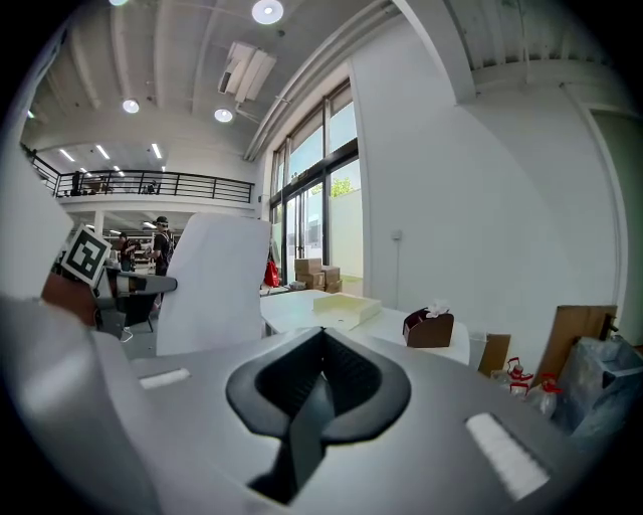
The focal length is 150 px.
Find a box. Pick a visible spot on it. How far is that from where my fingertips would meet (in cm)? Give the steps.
Where the fingertips would meet: at (315, 326), depth ≈ 10.7 cm
Box: at (306, 267), depth ≈ 166.4 cm
Ahead = object depth - fingertip depth = 166.4 - 10.7 = 155.7 cm
Right of the fingertips ≈ -18.7 cm
Down from the fingertips ≈ 8.4 cm
Total distance = sqrt(ahead^2 + right^2 + down^2) = sqrt(155.7^2 + (-18.7)^2 + 8.4^2) = 157.0 cm
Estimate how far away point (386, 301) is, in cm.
137.2
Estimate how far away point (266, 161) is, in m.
4.222
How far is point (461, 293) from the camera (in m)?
0.880
